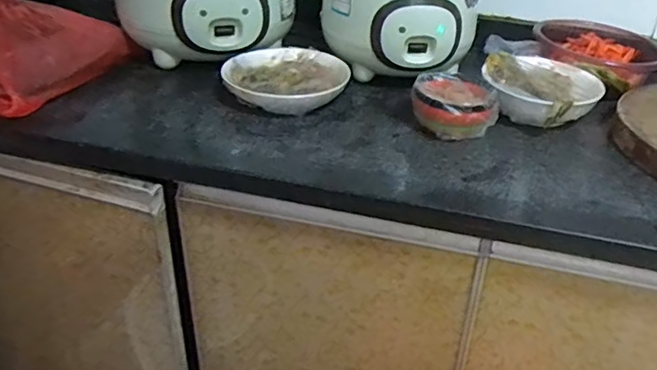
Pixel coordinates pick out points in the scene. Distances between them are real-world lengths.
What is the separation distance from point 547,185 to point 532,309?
0.162 meters

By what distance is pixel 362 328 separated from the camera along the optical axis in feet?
2.565

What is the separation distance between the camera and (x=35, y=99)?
797 millimetres

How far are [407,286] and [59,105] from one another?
0.544 metres

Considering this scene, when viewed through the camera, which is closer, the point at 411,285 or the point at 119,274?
the point at 411,285

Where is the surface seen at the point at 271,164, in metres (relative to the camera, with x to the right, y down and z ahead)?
(-0.068, -0.026, 0.679)

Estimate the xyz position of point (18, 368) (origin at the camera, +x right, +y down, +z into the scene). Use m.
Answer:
(-0.560, 0.331, 1.110)

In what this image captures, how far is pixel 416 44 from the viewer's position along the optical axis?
2.606 feet

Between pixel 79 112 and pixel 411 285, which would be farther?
pixel 79 112

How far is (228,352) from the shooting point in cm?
90.4

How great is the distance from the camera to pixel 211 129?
30.25 inches

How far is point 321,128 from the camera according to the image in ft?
2.469

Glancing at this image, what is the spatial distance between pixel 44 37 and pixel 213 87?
249mm

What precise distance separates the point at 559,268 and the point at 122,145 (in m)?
0.570

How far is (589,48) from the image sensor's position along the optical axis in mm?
887

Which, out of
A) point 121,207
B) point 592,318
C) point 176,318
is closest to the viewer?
point 592,318

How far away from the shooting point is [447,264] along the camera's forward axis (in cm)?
66.8

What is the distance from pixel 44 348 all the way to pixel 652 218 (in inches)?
40.69

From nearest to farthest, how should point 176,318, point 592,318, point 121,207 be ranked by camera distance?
point 592,318 < point 121,207 < point 176,318

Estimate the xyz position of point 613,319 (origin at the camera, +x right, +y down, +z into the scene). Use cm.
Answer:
(34.9, 16.5, 64.0)

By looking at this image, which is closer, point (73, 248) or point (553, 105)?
point (553, 105)

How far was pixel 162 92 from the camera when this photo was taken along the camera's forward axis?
0.857m

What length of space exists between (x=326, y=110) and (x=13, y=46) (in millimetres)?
437
